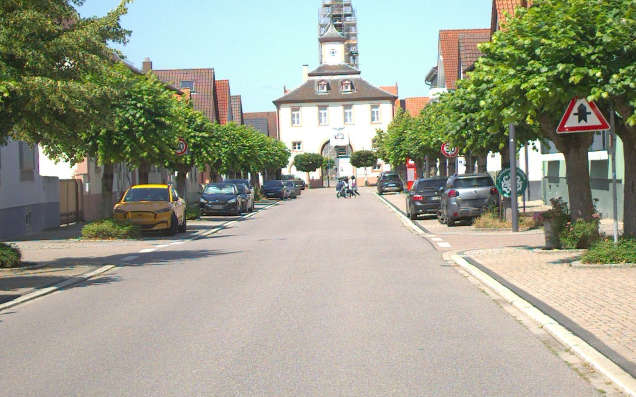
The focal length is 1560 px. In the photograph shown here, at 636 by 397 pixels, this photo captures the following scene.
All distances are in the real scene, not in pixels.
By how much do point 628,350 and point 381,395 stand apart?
3.50 metres

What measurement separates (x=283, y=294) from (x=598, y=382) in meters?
9.20

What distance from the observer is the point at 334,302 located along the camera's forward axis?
63.0ft

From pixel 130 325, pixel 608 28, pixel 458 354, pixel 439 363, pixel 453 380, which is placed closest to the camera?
pixel 453 380

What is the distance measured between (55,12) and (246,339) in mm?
16088

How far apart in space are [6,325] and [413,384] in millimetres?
7513

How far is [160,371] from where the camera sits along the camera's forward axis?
42.1 ft

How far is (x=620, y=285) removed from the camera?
2089cm

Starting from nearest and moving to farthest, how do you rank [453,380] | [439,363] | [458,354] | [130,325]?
1. [453,380]
2. [439,363]
3. [458,354]
4. [130,325]

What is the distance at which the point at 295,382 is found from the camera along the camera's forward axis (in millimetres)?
11842

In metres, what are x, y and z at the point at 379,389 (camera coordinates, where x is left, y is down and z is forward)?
(-0.45, 1.39, 11.41)

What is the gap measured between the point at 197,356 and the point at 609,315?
17.2 ft

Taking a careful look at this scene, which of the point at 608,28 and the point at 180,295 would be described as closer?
the point at 180,295

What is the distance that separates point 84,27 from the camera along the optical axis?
30.5 metres

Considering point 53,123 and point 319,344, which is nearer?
point 319,344

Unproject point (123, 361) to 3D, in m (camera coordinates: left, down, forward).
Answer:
(1.69, 1.41, 13.56)

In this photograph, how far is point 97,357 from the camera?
14047 mm

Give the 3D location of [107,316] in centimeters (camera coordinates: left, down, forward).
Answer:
(251, 140, 1868)

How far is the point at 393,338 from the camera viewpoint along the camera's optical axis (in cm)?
1503

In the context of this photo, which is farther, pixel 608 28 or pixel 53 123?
pixel 53 123

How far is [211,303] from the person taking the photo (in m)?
19.6

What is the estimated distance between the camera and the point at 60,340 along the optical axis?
51.9ft

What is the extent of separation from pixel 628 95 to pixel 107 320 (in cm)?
946
